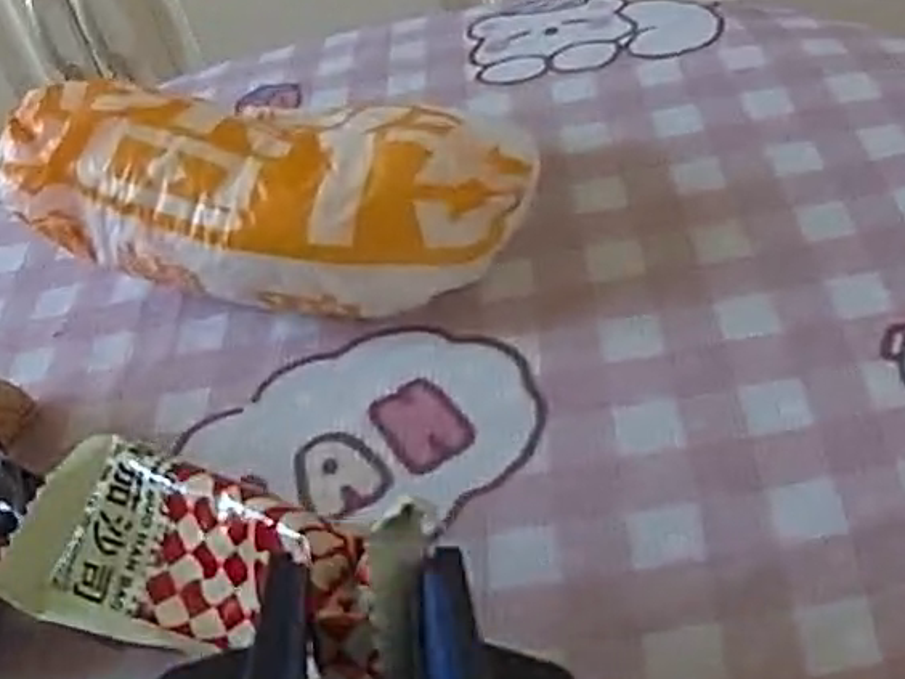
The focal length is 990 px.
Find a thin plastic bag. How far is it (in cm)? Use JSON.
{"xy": [374, 207], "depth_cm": 19.6}
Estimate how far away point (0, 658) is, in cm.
17.8
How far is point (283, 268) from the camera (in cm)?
20.3
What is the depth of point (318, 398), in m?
0.208
